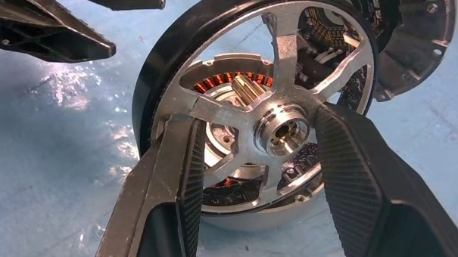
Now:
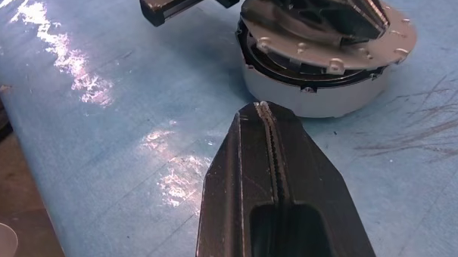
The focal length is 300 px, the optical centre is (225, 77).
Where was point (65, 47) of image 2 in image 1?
out of view
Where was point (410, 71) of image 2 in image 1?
hidden
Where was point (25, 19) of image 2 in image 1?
out of view
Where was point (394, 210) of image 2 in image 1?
out of view
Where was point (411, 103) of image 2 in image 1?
hidden
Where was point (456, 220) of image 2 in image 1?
out of view
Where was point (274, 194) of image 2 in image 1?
on the gripper
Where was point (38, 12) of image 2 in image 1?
out of view
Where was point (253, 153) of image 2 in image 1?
on the gripper
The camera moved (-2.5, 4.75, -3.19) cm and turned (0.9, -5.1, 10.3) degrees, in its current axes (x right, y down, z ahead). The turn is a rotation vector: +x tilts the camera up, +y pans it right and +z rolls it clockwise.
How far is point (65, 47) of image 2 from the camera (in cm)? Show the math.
Match in image 1: out of view, so can't triangulate
Depth ≈ 25.5 cm
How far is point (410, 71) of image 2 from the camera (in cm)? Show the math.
Match in image 1: hidden, so can't triangulate
Depth ≈ 19.4 cm
